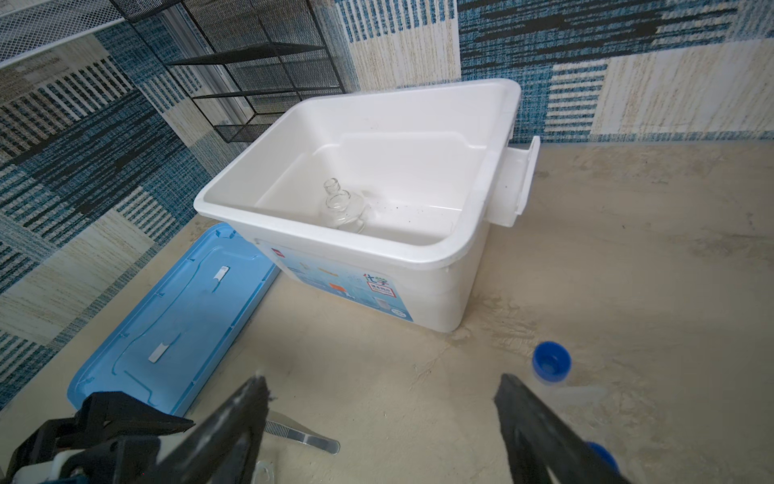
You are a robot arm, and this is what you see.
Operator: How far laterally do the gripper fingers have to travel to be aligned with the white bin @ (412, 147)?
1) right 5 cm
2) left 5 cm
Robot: 1
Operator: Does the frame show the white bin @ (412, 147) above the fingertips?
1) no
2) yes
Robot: 2
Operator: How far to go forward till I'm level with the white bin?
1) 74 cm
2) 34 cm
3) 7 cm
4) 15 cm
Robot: 2
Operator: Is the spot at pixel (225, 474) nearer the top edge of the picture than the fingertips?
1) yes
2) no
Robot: 2
